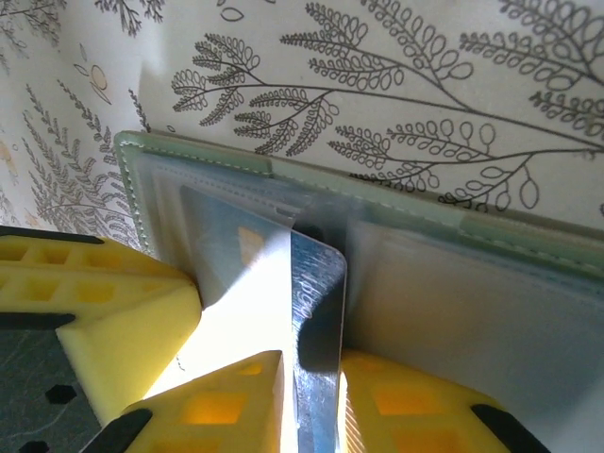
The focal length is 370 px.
Does the camera see the surface at <297, 243> from a shorter distance than the surface at <92, 78>? -> yes
Can you tell me whether the surface at <240, 320> or the surface at <58, 144> is closer to the camera? -> The surface at <240, 320> is closer.
Checking: how far is the surface at <127, 330> from my camera right now? -> Roughly 9.2 centimeters from the viewpoint.
